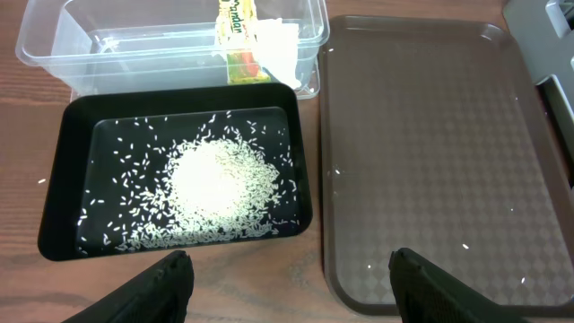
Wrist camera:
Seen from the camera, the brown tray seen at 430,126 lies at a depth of 381 mm.
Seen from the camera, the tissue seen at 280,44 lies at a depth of 307 mm.
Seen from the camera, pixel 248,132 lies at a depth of 368 mm.
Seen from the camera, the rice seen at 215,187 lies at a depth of 340 mm.
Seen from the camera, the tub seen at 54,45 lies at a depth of 323 mm.
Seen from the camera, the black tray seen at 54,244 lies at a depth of 290 mm.
